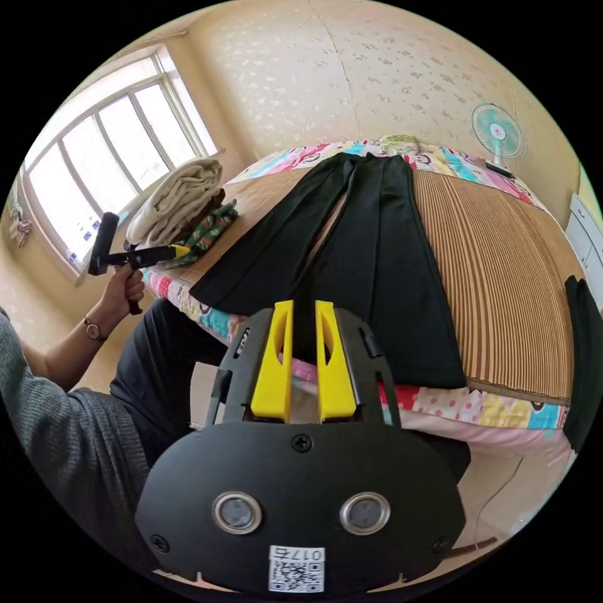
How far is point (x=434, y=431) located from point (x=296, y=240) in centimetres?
approximately 38 cm
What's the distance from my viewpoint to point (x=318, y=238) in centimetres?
approximately 33 cm
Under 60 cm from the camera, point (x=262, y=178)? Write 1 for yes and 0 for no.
0
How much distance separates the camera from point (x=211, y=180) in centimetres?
approximately 42 cm
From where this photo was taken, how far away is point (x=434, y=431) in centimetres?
approximately 14 cm
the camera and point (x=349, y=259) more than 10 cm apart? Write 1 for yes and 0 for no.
1
